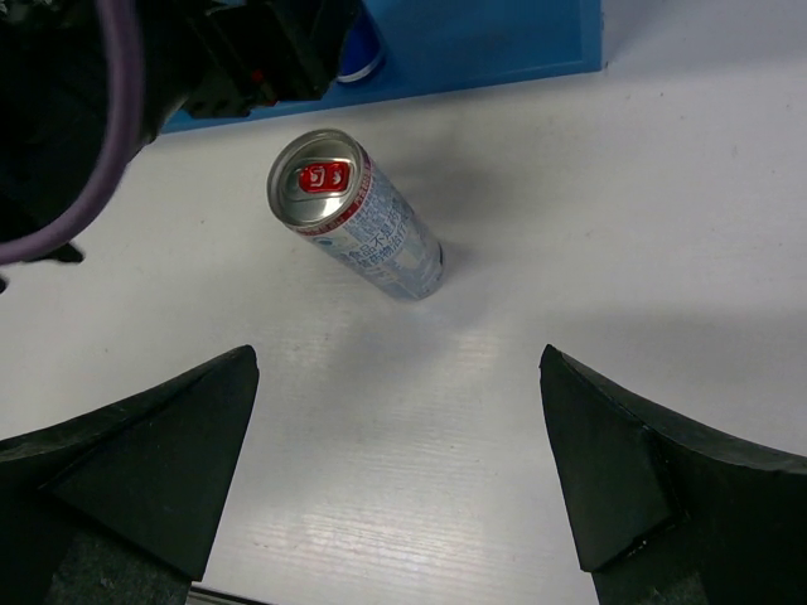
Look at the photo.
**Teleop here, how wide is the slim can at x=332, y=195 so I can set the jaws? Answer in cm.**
4.7 centimetres

